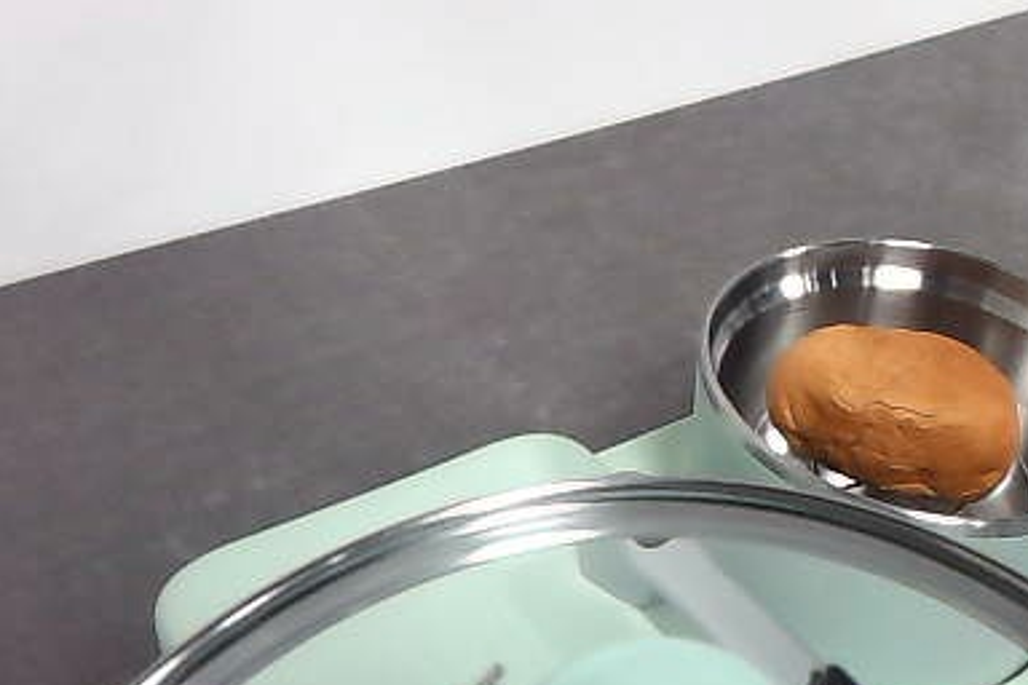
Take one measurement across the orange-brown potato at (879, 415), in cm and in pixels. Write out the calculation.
True size ~ 8.8 cm
Endpoints: (766, 403), (1022, 432)
Apparent size = sqrt((1022 - 766)**2 + (432 - 403)**2) = 258 px
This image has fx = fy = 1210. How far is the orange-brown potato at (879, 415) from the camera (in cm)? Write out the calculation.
Depth = focal length * true size / apparent size = 1210 * 8.8 / 258 = 41.3 cm
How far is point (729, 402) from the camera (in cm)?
41.1
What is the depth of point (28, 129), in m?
0.62
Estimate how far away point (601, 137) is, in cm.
81.3
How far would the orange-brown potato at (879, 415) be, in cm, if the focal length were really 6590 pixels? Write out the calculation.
Depth = focal length * true size / apparent size = 6590 * 8.8 / 258 = 224.8 cm
